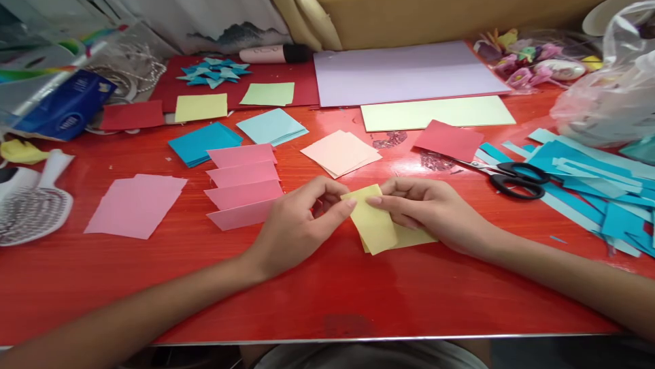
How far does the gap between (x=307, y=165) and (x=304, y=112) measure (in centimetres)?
13.1

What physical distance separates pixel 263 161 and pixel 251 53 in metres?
0.341

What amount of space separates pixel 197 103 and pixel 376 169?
0.323 m

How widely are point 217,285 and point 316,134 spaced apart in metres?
0.256

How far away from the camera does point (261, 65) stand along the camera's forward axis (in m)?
0.422

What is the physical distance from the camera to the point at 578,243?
21.2 centimetres

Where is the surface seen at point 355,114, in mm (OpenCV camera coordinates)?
(43, -141, 329)

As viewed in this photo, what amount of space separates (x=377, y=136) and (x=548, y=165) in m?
0.204

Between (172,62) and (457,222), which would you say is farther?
(172,62)

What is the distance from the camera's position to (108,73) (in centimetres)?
37.0

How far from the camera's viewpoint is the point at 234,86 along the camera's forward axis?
0.382 metres

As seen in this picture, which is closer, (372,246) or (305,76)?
(372,246)

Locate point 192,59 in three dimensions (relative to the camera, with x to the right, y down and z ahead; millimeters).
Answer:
(-264, -324, 422)

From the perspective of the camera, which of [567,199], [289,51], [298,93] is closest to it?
[567,199]

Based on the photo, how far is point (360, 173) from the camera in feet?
0.871

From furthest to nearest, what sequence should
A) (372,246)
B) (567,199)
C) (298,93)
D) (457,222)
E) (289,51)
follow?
(289,51) > (298,93) > (567,199) > (372,246) > (457,222)

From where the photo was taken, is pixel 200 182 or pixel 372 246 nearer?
pixel 372 246

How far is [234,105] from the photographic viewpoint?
351mm

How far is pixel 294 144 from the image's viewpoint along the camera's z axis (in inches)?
11.83

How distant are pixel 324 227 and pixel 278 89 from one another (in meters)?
0.348

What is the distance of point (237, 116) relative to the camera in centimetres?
34.0

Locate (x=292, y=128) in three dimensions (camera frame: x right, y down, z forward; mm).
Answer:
(-51, -108, 314)

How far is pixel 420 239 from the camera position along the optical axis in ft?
0.710
